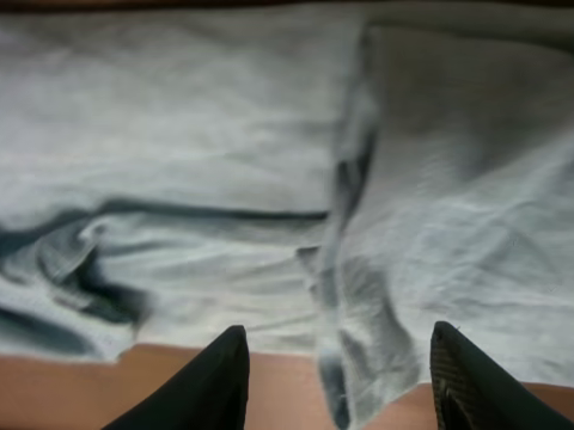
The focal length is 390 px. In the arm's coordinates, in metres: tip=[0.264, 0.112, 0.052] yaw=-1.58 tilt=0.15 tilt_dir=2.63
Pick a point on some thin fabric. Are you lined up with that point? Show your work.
Thin fabric: at (331, 174)
Going straight down, the gripper lands at: (348, 234)
Error right in the image ≈ -0.007 m
Error up in the image ≈ 0.016 m
Image right, in the arm's axes = (cos(yaw), sin(yaw)) = (cos(-1.58), sin(-1.58)) = (-0.009, -1.000)
Image up, in the arm's axes = (-sin(yaw), cos(yaw)) = (1.000, -0.009)
Move = error right * image right + error up * image up = -0.007 * (-0.009, -1.000) + 0.016 * (1.000, -0.009) = (0.016, 0.007) m
New position = tip + move = (0.264, 0.112) + (0.016, 0.007) = (0.280, 0.119) m
Length of the move = sqrt(0.016^2 + 0.007^2) = 0.017 m
Lined up (within 0.02 m)? 0.017 < 0.02, so yes
